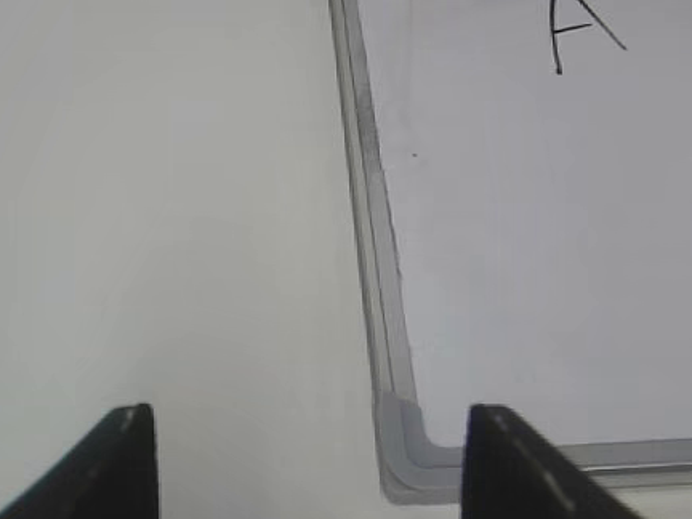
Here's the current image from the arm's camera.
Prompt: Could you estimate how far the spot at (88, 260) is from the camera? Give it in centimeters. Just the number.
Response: 43.2

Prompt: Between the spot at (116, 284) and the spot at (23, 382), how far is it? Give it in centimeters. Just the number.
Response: 7.1

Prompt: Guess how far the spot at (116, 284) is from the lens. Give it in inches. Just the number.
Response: 16.6

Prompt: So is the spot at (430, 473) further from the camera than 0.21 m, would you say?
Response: yes

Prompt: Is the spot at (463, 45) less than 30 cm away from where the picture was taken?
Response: no

